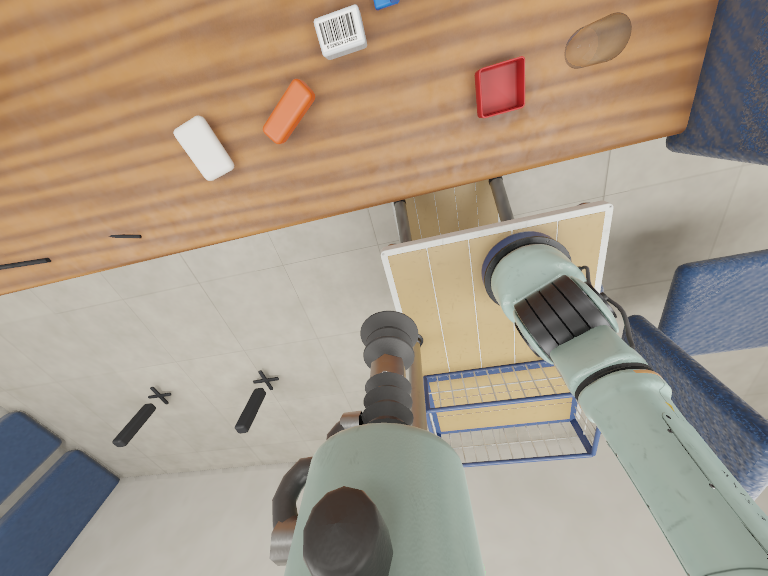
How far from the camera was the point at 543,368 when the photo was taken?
77.1 cm

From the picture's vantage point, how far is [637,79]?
612 mm

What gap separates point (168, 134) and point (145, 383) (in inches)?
100.24

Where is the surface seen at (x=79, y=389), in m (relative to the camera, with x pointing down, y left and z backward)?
(0.884, 2.652, -2.499)

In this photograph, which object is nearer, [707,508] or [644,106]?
[707,508]

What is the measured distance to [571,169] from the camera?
4.626ft

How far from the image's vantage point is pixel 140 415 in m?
2.230

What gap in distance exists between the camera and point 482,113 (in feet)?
2.029

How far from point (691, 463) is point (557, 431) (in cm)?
277.5

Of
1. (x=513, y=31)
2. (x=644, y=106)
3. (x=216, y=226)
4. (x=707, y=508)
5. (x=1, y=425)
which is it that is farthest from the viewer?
(x=1, y=425)

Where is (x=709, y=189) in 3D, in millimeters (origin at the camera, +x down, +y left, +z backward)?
(-490, -1620, -1428)

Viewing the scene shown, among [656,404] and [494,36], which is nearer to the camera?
[656,404]

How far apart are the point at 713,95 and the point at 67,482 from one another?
5013 millimetres

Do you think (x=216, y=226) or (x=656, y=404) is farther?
(x=216, y=226)

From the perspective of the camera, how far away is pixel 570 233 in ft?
1.928

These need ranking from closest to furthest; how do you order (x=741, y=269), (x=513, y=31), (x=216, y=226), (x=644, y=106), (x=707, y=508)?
1. (x=707, y=508)
2. (x=513, y=31)
3. (x=644, y=106)
4. (x=216, y=226)
5. (x=741, y=269)

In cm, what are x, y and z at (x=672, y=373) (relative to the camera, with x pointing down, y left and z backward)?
(24.7, -83.3, -82.9)

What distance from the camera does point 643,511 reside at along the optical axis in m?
2.008

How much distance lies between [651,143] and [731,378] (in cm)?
198.3

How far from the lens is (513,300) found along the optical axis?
529 mm

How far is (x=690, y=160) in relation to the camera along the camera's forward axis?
4.481ft

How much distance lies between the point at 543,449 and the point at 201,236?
2969mm

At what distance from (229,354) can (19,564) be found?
2.714m
